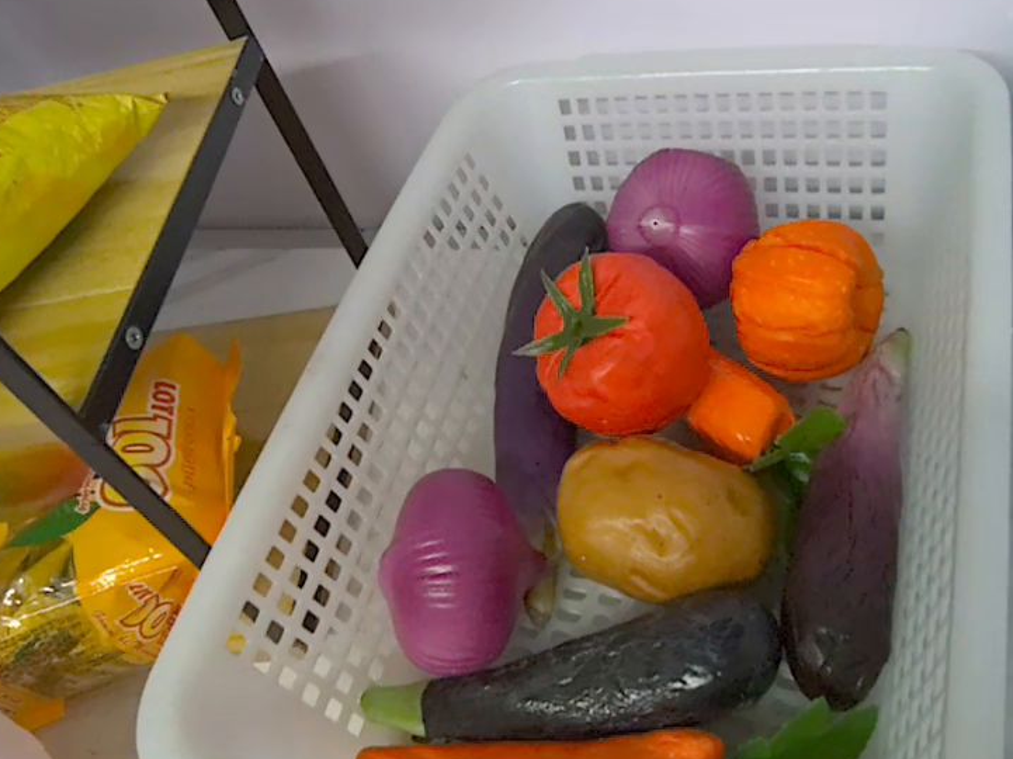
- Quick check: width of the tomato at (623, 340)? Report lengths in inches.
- 2.8 inches
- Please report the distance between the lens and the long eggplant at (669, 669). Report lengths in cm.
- 33.7 centimetres
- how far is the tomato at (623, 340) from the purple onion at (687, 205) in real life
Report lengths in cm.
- 8.8 centimetres
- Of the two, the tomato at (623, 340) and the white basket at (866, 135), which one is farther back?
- The white basket
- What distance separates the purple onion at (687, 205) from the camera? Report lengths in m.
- 0.436 metres
